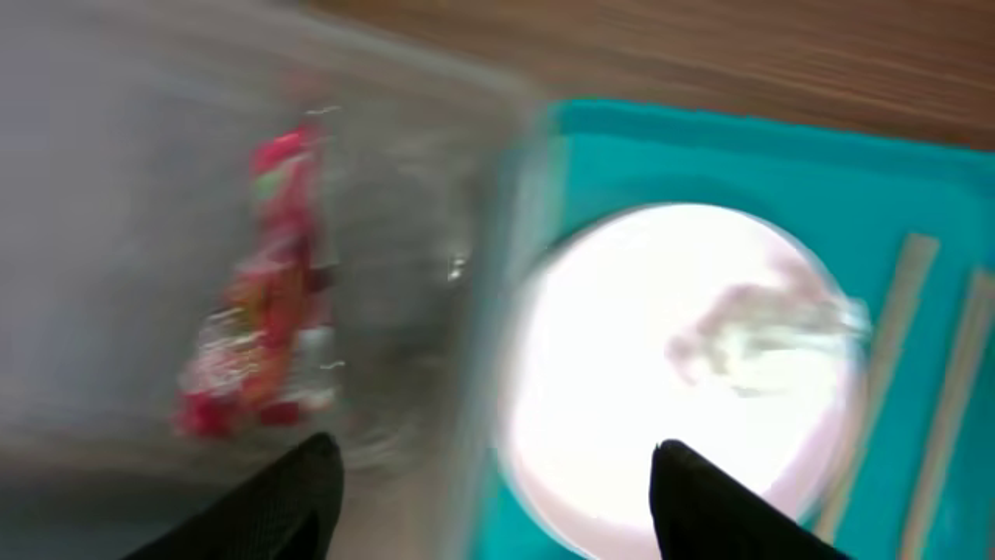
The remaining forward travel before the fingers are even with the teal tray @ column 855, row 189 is 19.4cm.
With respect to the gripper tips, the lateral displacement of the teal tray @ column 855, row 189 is 19.3cm to the right.
